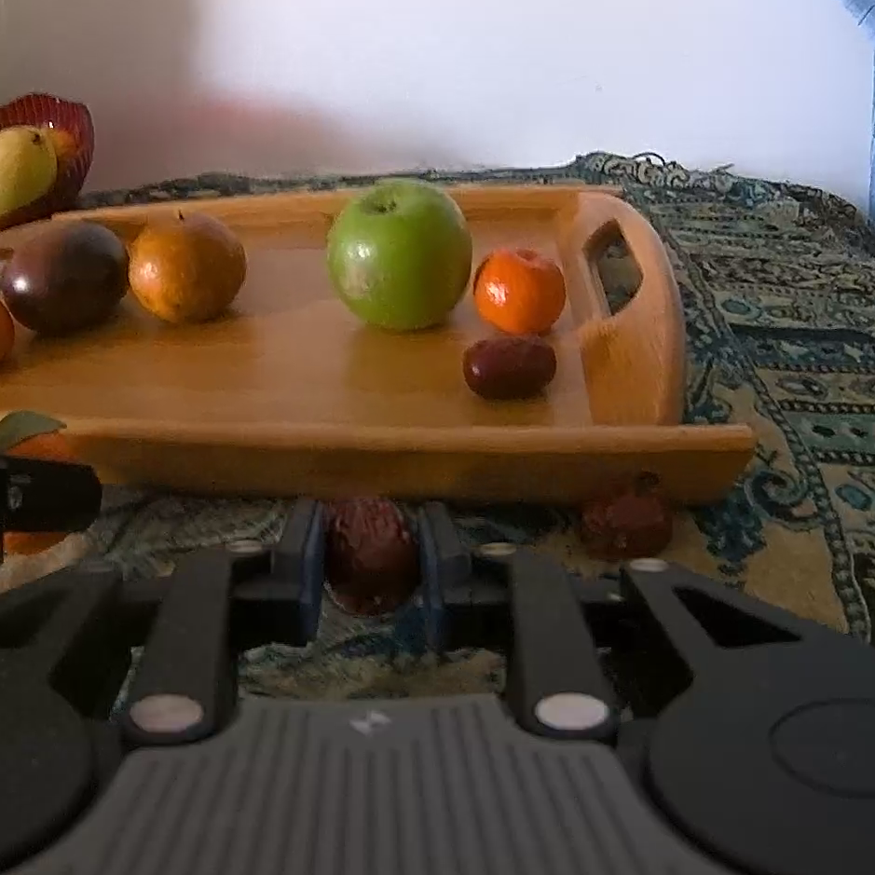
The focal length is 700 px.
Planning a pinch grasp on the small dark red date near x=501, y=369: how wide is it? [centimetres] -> The small dark red date near x=501, y=369 is approximately 2.1 centimetres in width.
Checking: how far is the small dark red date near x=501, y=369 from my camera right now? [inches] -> The small dark red date near x=501, y=369 has a depth from the camera of 9.0 inches.
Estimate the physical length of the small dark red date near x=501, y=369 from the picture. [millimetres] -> From one end to the other, the small dark red date near x=501, y=369 is roughly 32 millimetres.
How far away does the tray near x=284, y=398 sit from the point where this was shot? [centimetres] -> The distance between the lens and the tray near x=284, y=398 is 25.2 centimetres.
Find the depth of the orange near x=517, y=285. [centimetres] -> The camera sees the orange near x=517, y=285 at a depth of 26.0 centimetres.
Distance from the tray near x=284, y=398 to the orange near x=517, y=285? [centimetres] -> The distance separating the orange near x=517, y=285 and the tray near x=284, y=398 is roughly 9.7 centimetres.
